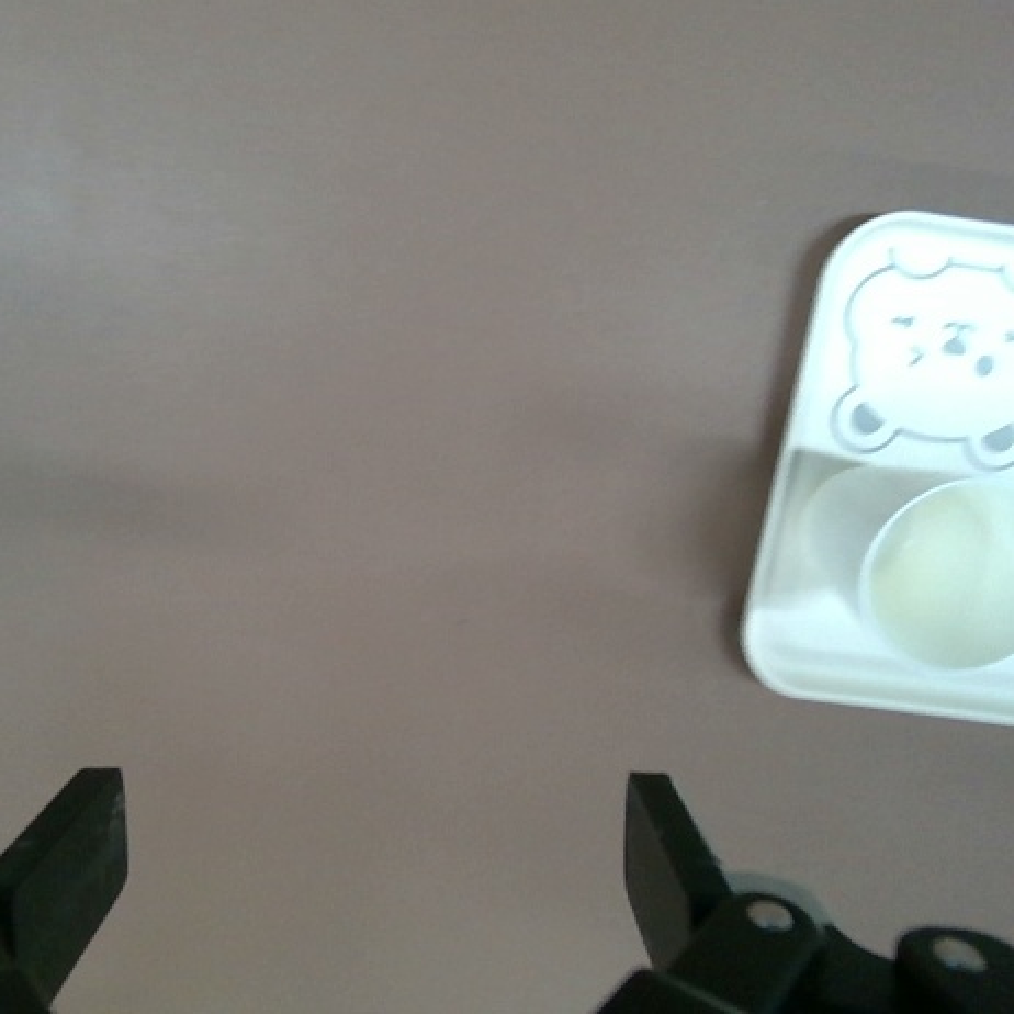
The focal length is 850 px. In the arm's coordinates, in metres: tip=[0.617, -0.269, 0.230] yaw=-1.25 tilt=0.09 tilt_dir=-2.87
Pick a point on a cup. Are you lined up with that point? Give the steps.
Cup: at (951, 565)
Spot straight below the gripper: (408, 542)
Offset right in the image ≈ 0.237 m
Offset up in the image ≈ -0.007 m
Image right, in the arm's axes = (cos(yaw), sin(yaw)) = (cos(-1.25), sin(-1.25)) = (0.315, -0.949)
Image up, in the arm's axes = (-sin(yaw), cos(yaw)) = (0.949, 0.315)
Move = offset right × image right + offset up × image up = 0.237 × (0.315, -0.949) + (-0.007) × (0.949, 0.315) = (0.068, -0.227) m
Target = tip + move = (0.617, -0.269) + (0.068, -0.227) = (0.685, -0.496) m
Distance to move = √(0.068² + (-0.227)²) = 0.237 m
Lined up (within 0.02 m)? 0.237 ≥ 0.02, so no
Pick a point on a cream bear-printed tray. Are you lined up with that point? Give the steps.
Cream bear-printed tray: at (964, 339)
Spot straight below the gripper: (408, 542)
Offset right in the image ≈ 0.248 m
Offset up in the image ≈ 0.090 m
Image right, in the arm's axes = (cos(yaw), sin(yaw)) = (cos(-1.25), sin(-1.25)) = (0.315, -0.949)
Image up, in the arm's axes = (-sin(yaw), cos(yaw)) = (0.949, 0.315)
Move = offset right × image right + offset up × image up = 0.248 × (0.315, -0.949) + 0.090 × (0.949, 0.315) = (0.164, -0.207) m
Target = tip + move = (0.617, -0.269) + (0.164, -0.207) = (0.781, -0.476) m
Distance to move = √(0.164² + (-0.207)²) = 0.264 m
Lined up (within 0.02 m)? 0.264 ≥ 0.02, so no
